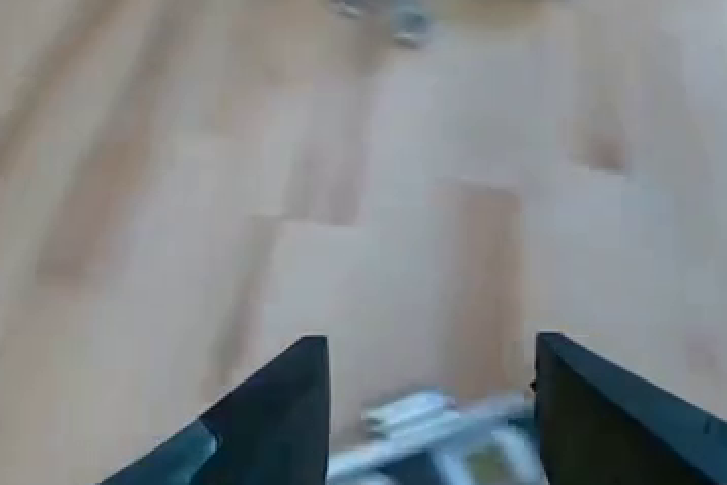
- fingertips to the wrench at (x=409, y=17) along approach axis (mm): 297
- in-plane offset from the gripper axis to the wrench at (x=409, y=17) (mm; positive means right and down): [9, -48]
